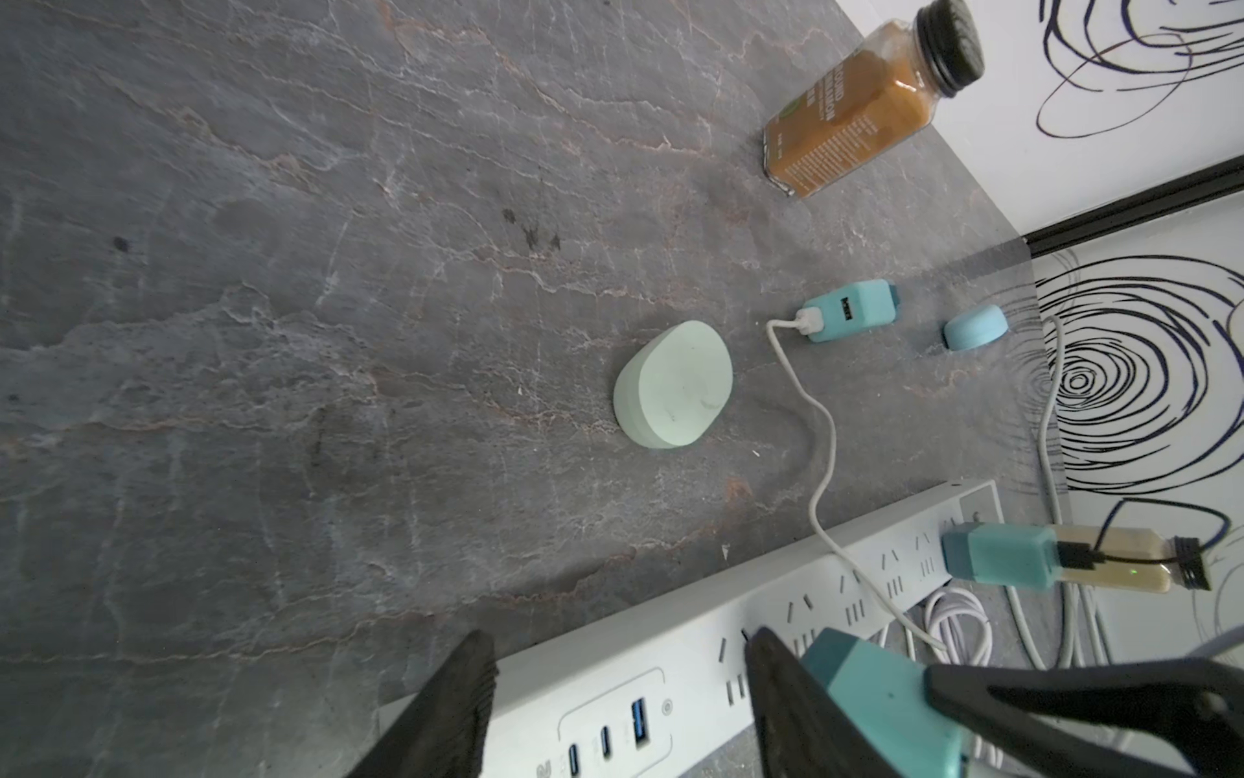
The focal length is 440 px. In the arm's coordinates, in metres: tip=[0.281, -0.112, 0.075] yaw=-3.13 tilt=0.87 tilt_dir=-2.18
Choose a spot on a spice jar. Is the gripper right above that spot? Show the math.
Spice jar: at (867, 101)
Where the gripper would land: (504, 585)
Gap right in the picture: about 0.163 m
Gap up in the picture: about 0.218 m
Picture right, in the arm's axes = (cos(yaw), sin(yaw)) = (cos(-3.13), sin(-3.13)) = (-1.000, -0.012)
Picture up, in the arm's axes = (-sin(yaw), cos(yaw)) = (0.012, -1.000)
Move = gap right * picture right + gap up * picture up = 0.163 * (-1.000, -0.012) + 0.218 * (0.012, -1.000) = (-0.160, -0.220) m
Goal = tip + move = (0.281, -0.112) + (-0.160, -0.220) = (0.121, -0.332) m
Distance to move = sqrt((-0.160)^2 + (-0.220)^2) = 0.272 m
Lined up (within 0.02 m)? 0.272 >= 0.02, so no
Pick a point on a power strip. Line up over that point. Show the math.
Power strip: at (685, 626)
Where the gripper would land: (504, 585)
Gap right in the picture: about 0.055 m
Gap up in the picture: about -0.014 m
Picture right, in the arm's axes = (cos(yaw), sin(yaw)) = (cos(-3.13), sin(-3.13)) = (-1.000, -0.012)
Picture up, in the arm's axes = (-sin(yaw), cos(yaw)) = (0.012, -1.000)
Move = gap right * picture right + gap up * picture up = 0.055 * (-1.000, -0.012) + (-0.014) * (0.012, -1.000) = (-0.055, 0.013) m
Goal = tip + move = (0.281, -0.112) + (-0.055, 0.013) = (0.226, -0.099) m
Distance to move = sqrt((-0.055)^2 + 0.013^2) = 0.057 m
Already lined up (within 0.02 m)? 0.057 >= 0.02, so no
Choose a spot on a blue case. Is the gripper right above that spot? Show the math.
Blue case: at (976, 329)
Where the gripper would land: (504, 585)
Gap right in the picture: about 0.412 m
Gap up in the picture: about 0.158 m
Picture right, in the arm's axes = (cos(yaw), sin(yaw)) = (cos(-3.13), sin(-3.13)) = (-1.000, -0.012)
Picture up, in the arm's axes = (-sin(yaw), cos(yaw)) = (0.012, -1.000)
Move = gap right * picture right + gap up * picture up = 0.412 * (-1.000, -0.012) + 0.158 * (0.012, -1.000) = (-0.410, -0.163) m
Goal = tip + move = (0.281, -0.112) + (-0.410, -0.163) = (-0.129, -0.275) m
Distance to move = sqrt((-0.410)^2 + (-0.163)^2) = 0.441 m
Lined up (within 0.02 m)? 0.441 >= 0.02, so no
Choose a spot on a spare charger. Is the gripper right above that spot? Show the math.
Spare charger: at (848, 314)
Where the gripper would land: (504, 585)
Gap right in the picture: about 0.192 m
Gap up in the picture: about 0.125 m
Picture right, in the arm's axes = (cos(yaw), sin(yaw)) = (cos(-3.13), sin(-3.13)) = (-1.000, -0.012)
Picture up, in the arm's axes = (-sin(yaw), cos(yaw)) = (0.012, -1.000)
Move = gap right * picture right + gap up * picture up = 0.192 * (-1.000, -0.012) + 0.125 * (0.012, -1.000) = (-0.191, -0.127) m
Goal = tip + move = (0.281, -0.112) + (-0.191, -0.127) = (0.090, -0.239) m
Distance to move = sqrt((-0.191)^2 + (-0.127)^2) = 0.229 m
Lined up (within 0.02 m)? 0.229 >= 0.02, so no
